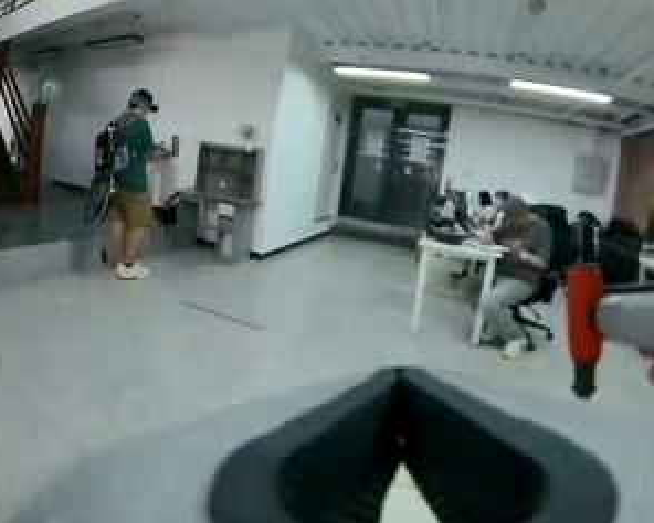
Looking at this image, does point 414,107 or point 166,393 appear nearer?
point 166,393

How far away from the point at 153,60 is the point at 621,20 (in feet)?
18.05

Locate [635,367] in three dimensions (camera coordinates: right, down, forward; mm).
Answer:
(2433, 987, 2017)

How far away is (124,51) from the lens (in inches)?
158.14

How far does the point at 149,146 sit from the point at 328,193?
3.19 m

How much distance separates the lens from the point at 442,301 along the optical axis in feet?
11.10

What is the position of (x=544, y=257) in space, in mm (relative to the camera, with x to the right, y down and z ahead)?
(1597, 10, 2152)

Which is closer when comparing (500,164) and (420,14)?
(420,14)

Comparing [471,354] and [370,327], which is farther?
[370,327]

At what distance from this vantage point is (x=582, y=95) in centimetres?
301.6

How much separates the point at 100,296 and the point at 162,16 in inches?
134.27

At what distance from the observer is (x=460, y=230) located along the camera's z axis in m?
2.46

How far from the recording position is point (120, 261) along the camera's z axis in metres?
2.97

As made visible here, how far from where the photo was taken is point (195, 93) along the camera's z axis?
3.82m

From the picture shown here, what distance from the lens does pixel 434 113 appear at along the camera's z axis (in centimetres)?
483.2

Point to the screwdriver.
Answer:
(588, 334)

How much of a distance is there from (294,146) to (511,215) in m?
2.86

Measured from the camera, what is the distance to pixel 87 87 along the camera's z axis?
4.33m
